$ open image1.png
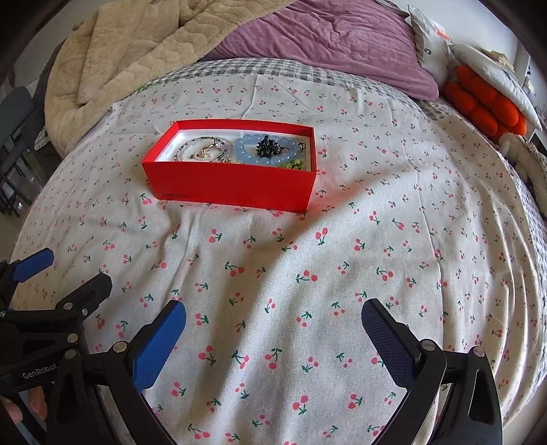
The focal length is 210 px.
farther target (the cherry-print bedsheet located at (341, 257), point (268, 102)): Point (268, 102).
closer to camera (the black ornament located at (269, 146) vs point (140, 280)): Point (140, 280).
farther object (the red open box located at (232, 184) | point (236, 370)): The red open box located at (232, 184).
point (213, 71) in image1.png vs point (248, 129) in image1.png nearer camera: Point (248, 129) in image1.png.
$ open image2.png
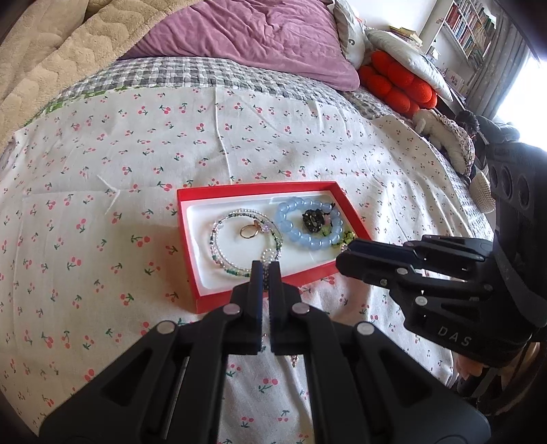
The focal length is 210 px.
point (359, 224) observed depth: 21.4 cm.
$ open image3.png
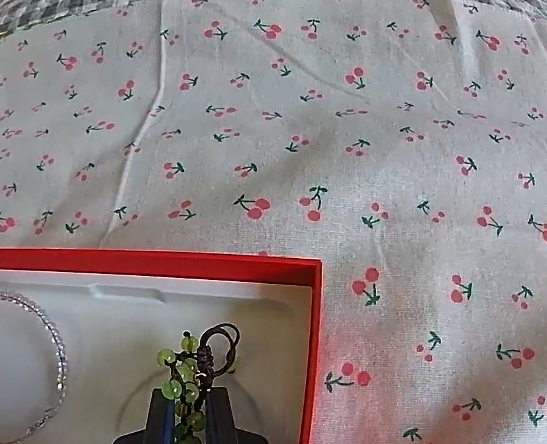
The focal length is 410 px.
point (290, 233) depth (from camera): 18.6 cm.
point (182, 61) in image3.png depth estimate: 26.9 cm.
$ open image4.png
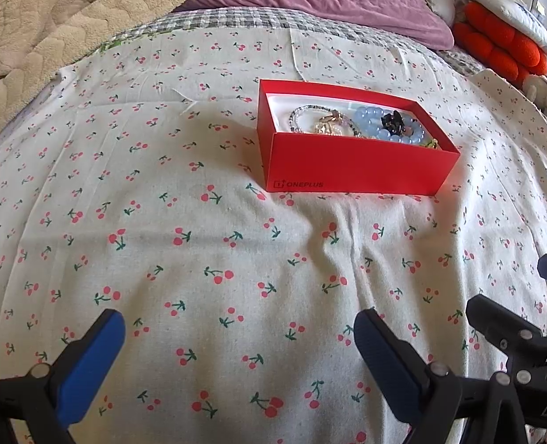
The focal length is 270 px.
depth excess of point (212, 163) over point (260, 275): 3.5 cm.
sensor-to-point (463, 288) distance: 17.1 cm.
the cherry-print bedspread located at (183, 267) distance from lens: 17.0 cm.
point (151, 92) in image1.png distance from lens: 34.7 cm.
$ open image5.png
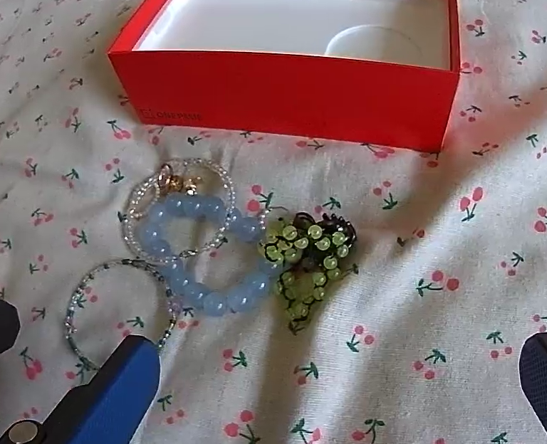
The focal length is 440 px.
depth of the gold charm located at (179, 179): 23.8 cm.
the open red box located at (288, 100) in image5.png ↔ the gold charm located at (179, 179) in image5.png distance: 7.5 cm.
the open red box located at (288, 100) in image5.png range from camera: 21.1 cm.
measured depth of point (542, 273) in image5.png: 17.6 cm.
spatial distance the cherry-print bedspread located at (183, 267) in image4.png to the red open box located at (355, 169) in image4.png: 14.9 cm.
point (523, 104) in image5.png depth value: 21.6 cm.
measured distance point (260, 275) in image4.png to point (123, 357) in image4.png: 10.4 cm.
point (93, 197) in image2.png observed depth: 17.9 cm.
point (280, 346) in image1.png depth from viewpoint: 15.3 cm.
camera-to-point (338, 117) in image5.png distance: 21.3 cm.
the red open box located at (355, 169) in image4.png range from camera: 20.9 cm.
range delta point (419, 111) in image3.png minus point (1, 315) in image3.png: 9.2 cm.
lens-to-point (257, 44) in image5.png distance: 22.8 cm.
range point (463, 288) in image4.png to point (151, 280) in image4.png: 23.2 cm.
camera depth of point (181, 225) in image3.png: 19.6 cm.
